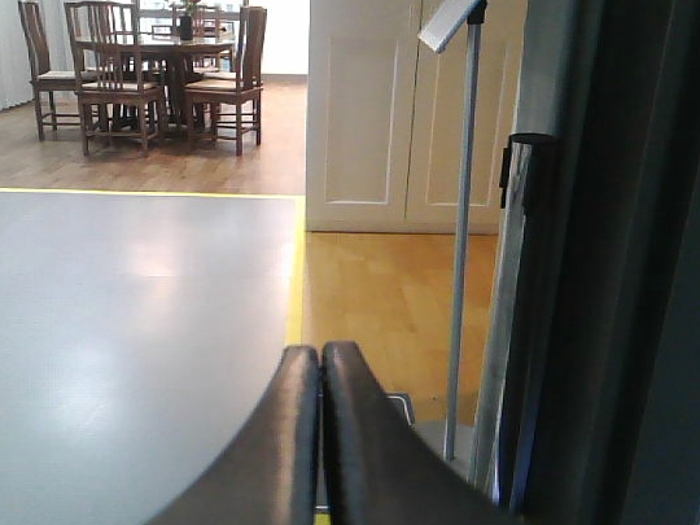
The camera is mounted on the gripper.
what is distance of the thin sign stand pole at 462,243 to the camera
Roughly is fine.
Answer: It's roughly 1.1 metres from the lens.
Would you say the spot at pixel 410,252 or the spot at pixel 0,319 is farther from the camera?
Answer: the spot at pixel 410,252
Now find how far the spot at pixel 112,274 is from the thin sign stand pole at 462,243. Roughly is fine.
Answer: About 1.5 metres.
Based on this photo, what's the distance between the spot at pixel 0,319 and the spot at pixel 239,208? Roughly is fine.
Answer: Looks like 1.2 metres.
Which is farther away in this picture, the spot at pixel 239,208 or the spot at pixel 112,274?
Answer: The spot at pixel 239,208, by depth.
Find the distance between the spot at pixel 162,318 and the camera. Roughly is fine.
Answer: It's roughly 2.0 metres from the lens.
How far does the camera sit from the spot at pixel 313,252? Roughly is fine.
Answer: Roughly 2.5 metres.
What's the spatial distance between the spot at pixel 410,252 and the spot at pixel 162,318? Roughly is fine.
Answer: That's roughly 1.0 metres.
